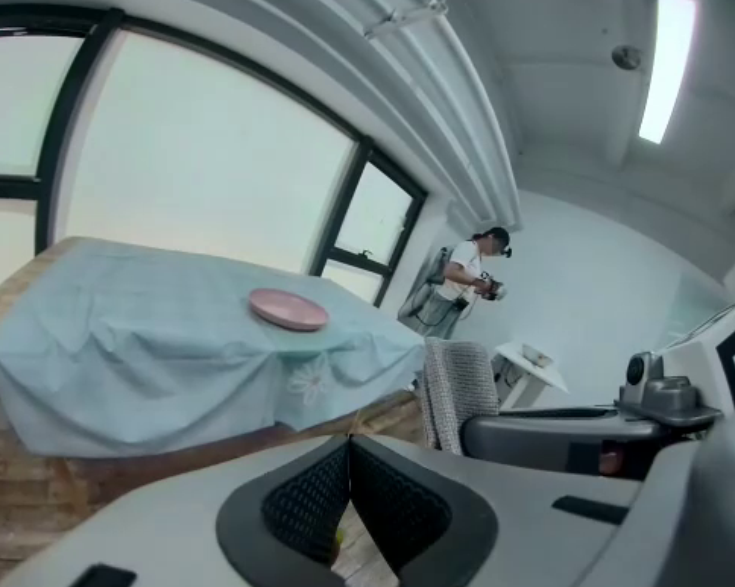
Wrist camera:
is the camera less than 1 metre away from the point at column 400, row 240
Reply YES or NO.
NO.

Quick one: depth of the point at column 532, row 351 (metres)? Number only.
1.561

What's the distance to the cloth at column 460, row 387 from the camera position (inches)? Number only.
5.1

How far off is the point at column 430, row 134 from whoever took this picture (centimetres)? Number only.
153.8

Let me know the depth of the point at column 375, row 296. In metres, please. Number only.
2.270

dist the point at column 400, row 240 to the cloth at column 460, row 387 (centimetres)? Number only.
212.2

